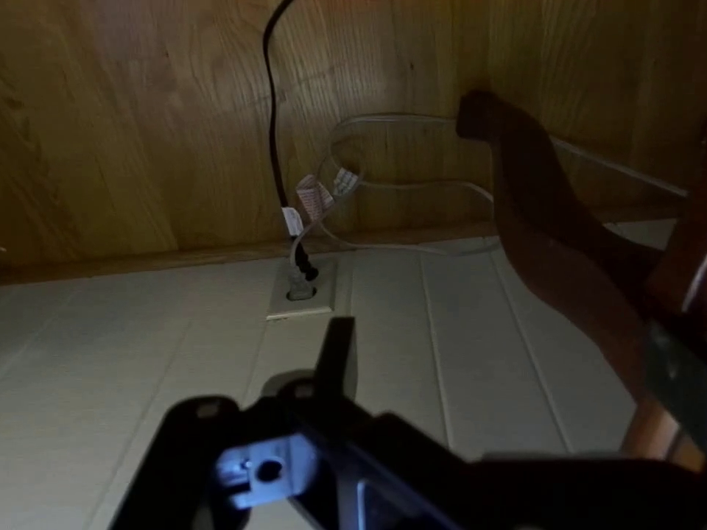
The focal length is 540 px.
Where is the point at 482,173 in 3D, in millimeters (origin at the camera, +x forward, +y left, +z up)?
(624, -151, 108)

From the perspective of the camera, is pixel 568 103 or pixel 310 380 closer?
pixel 310 380

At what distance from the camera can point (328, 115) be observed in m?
0.599

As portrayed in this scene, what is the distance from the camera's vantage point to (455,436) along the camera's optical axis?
39.3 centimetres

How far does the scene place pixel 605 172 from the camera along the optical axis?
0.618 metres

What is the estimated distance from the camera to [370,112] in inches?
23.44

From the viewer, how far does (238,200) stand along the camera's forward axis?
65.5 cm

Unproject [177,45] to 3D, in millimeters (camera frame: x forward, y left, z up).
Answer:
(570, 177, 223)

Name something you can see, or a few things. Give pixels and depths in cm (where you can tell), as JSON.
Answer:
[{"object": "wooden floor", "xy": [150, 132], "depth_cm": 62.0}, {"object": "curved leg", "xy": [554, 243]}, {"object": "wall outlet", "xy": [302, 290], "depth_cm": 58.1}]

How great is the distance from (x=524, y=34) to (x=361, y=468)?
56.4 cm

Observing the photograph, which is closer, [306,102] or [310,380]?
[310,380]

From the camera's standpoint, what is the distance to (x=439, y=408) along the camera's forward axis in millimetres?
420

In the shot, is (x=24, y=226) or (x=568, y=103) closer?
(x=568, y=103)

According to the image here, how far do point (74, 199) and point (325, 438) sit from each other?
0.661 m

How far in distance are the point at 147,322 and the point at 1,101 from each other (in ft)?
0.930

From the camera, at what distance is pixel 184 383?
0.489 metres

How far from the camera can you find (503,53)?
559 mm

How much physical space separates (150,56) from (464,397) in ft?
1.513
